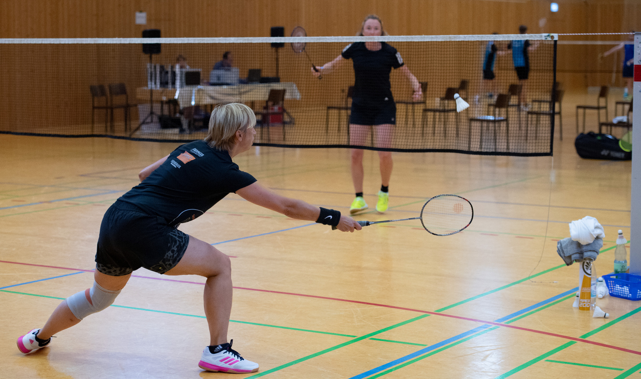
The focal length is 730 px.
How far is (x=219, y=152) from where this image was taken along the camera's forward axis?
326 cm

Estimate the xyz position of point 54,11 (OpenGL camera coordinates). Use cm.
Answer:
(-562, 376, -1551)

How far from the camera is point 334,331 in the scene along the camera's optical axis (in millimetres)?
3877

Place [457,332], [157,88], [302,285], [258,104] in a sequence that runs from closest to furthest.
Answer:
[457,332] → [302,285] → [157,88] → [258,104]

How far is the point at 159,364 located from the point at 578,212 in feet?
16.1

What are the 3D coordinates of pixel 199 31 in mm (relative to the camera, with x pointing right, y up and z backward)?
(-2972, 3869, -17969)

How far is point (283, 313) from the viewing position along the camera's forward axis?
4.18 metres

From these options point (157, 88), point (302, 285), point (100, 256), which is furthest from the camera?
point (157, 88)

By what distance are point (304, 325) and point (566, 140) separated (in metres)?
10.8

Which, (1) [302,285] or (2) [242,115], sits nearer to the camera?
(2) [242,115]

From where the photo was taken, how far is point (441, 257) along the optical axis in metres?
5.46

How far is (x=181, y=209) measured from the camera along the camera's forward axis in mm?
3217

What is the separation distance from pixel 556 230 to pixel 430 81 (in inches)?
528

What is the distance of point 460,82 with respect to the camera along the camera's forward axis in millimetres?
16906

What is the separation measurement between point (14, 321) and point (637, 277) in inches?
144

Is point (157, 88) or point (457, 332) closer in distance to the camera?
point (457, 332)

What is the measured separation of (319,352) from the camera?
3586 millimetres

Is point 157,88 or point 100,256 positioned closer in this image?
point 100,256

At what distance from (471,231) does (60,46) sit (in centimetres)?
1214

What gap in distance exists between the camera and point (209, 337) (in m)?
3.80

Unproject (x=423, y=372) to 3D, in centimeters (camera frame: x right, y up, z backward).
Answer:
(47, -83, -334)

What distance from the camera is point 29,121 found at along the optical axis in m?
14.8

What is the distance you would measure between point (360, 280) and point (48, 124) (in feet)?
39.9
